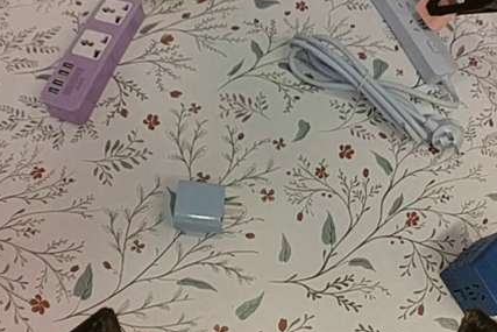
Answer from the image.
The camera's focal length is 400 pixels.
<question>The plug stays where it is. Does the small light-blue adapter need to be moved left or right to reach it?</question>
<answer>right</answer>
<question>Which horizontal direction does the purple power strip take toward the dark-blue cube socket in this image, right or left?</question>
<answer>right</answer>
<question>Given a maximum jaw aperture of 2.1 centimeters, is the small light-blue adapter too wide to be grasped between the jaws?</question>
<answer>Yes</answer>
